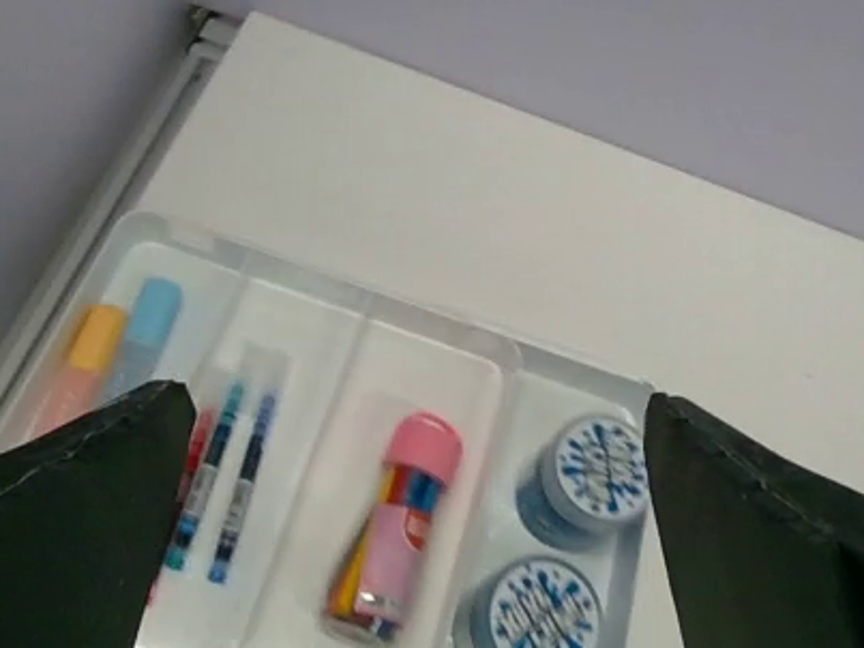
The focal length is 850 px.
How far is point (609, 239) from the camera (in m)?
0.633
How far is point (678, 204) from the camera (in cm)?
66.3
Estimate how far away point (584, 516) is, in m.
0.459
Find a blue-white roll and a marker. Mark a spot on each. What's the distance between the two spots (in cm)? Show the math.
Blue-white roll: pixel (586, 488), depth ≈ 46.2 cm
Marker: pixel (204, 477), depth ≈ 47.8 cm
Offset across the image ≈ 21.4 cm
Depth offset = 47.8 - 46.2 = 1.6 cm
Straight-line distance = √(offset across the image² + depth offset²) = √(21.4² + 1.6²) = 21.5 cm
